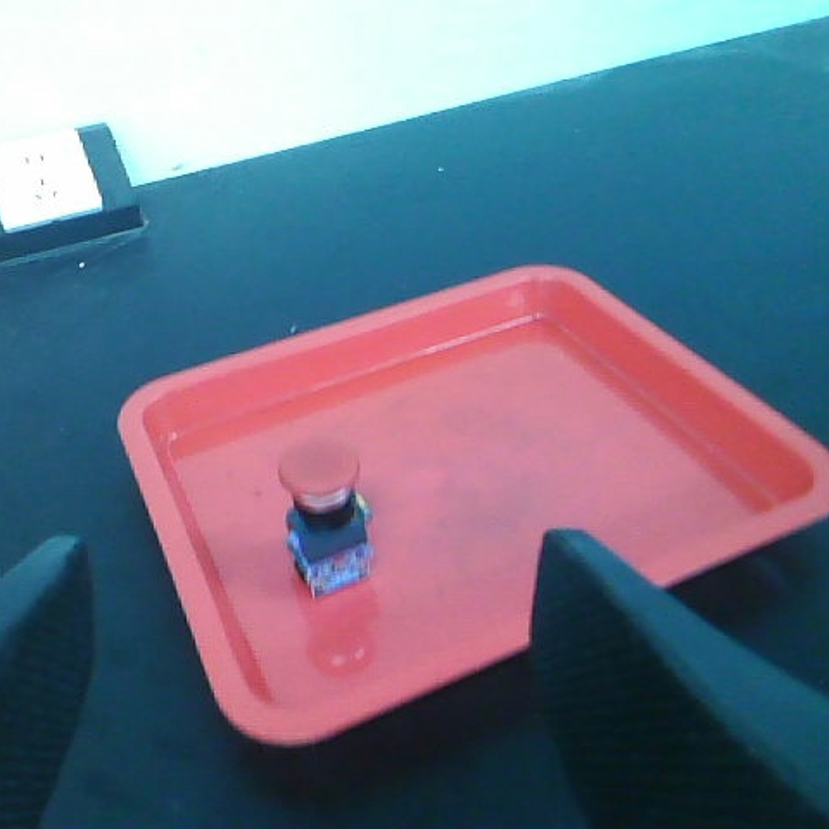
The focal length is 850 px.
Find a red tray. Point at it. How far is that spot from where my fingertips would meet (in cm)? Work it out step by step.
Where the fingertips would meet: at (321, 588), depth: about 12.0 cm
Red tray: at (512, 405), depth: about 53.8 cm
Ahead = object depth - fingertip depth = 53.8 - 12.0 = 41.8 cm
Right of the fingertips: about 12.1 cm
Down from the fingertips: about -1.1 cm
Distance = sqrt(ahead^2 + right^2 + down^2) = sqrt(41.8^2 + 12.1^2 + (-1.1)^2) = 43.5 cm
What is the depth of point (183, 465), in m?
0.520
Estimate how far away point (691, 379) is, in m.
0.500
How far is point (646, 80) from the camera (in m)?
0.950
